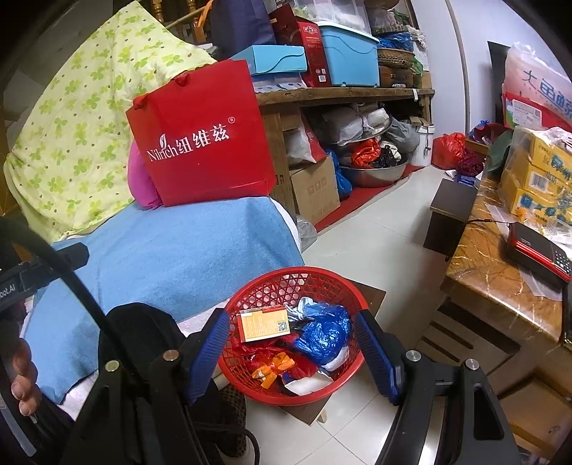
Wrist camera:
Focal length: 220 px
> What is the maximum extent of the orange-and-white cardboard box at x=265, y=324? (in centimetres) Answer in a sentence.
The physical length of the orange-and-white cardboard box at x=265, y=324 comes to roughly 8.1 cm.
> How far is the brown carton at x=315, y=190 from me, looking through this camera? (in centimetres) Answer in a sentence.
Looking through the camera, the brown carton at x=315, y=190 is about 100.2 cm away.
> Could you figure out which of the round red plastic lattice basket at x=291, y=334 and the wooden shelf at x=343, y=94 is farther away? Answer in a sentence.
In terms of distance to the camera, between the round red plastic lattice basket at x=291, y=334 and the wooden shelf at x=343, y=94 the larger belongs to the wooden shelf.
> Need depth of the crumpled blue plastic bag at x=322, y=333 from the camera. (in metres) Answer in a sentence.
Seen from the camera, the crumpled blue plastic bag at x=322, y=333 lies at a depth of 0.306 m.
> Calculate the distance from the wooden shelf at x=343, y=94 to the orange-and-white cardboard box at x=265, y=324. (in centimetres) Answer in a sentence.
The vector from the wooden shelf at x=343, y=94 to the orange-and-white cardboard box at x=265, y=324 has a length of 91.4 cm.
